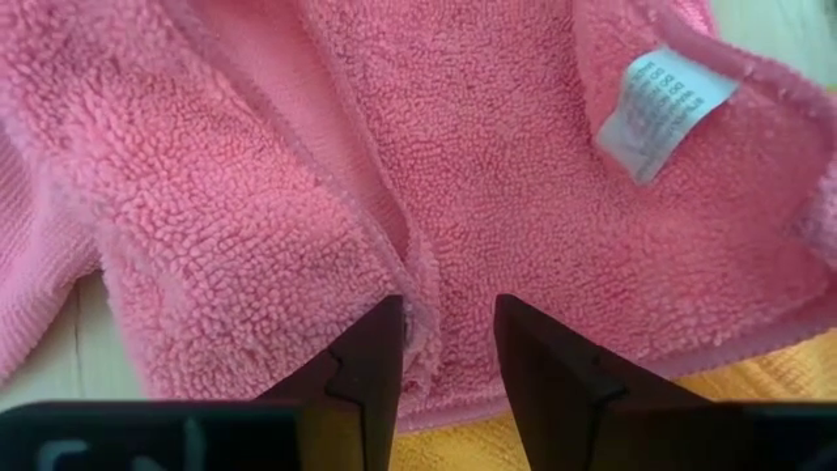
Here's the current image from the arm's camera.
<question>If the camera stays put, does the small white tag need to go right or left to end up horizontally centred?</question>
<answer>Left</answer>
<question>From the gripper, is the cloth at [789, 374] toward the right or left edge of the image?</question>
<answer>Right</answer>
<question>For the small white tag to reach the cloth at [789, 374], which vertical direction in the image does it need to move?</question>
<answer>Down</answer>
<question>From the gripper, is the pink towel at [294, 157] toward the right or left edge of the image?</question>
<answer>Left</answer>
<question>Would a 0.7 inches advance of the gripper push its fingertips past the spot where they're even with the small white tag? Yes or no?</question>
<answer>Yes</answer>
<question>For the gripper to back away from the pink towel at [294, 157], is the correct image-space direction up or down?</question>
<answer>Down</answer>
